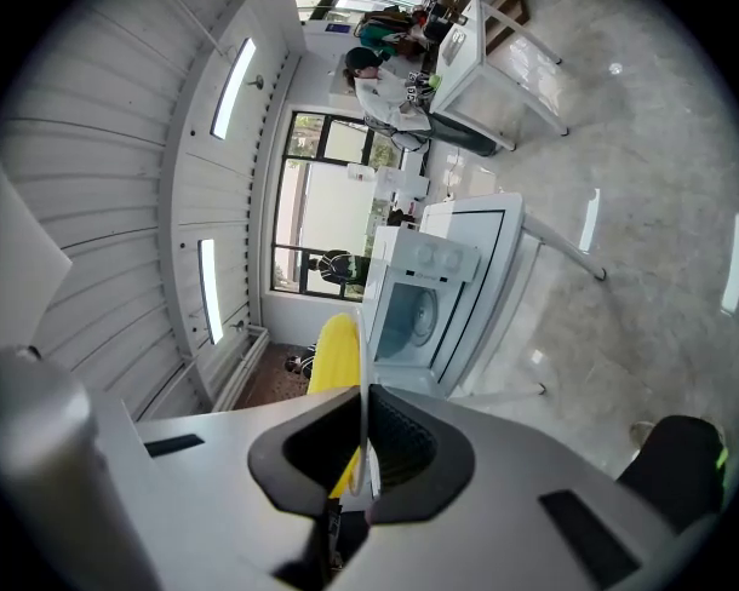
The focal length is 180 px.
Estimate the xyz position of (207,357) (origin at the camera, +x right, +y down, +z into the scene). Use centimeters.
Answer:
(-237.1, 90.2, 210.1)

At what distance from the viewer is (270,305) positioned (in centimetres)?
358.6

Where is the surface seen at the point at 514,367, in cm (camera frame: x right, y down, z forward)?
(94.3, 46.6, 96.7)

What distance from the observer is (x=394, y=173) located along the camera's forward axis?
8.347ft

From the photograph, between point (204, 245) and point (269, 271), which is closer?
point (204, 245)

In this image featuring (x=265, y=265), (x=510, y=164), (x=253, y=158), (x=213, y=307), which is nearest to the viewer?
(x=510, y=164)

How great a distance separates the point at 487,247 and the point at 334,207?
132.44 inches

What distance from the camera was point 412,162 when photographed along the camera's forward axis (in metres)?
2.76

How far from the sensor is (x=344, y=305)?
3766 mm

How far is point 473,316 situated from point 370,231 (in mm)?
2825

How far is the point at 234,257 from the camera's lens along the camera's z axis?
102.83 inches

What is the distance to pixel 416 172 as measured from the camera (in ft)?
9.17

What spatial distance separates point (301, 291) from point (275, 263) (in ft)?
2.60

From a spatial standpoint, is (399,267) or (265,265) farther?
(265,265)

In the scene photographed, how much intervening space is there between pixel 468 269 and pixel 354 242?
330.7 centimetres

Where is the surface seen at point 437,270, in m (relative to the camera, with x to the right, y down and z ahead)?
(0.181, -0.066, 0.468)

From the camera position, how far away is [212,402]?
1884 mm

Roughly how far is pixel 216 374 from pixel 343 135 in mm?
4722

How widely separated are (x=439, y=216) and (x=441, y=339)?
51.7 cm

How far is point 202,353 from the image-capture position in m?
1.99

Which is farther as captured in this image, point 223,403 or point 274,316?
point 274,316

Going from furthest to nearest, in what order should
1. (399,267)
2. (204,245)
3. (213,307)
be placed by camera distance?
(213,307) → (204,245) → (399,267)

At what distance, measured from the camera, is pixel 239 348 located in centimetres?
312.0
